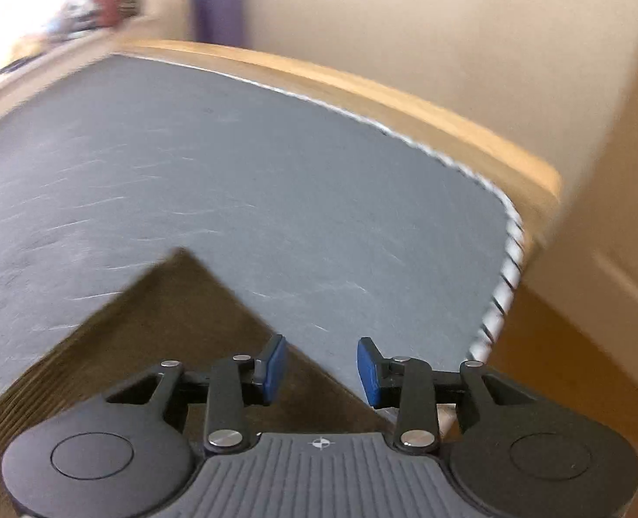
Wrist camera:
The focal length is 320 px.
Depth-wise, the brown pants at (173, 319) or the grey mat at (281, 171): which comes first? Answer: The brown pants
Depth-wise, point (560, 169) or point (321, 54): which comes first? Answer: Point (560, 169)
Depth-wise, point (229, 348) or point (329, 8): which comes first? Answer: Point (229, 348)
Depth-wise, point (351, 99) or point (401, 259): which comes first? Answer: Point (401, 259)
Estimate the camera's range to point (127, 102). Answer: 0.529m
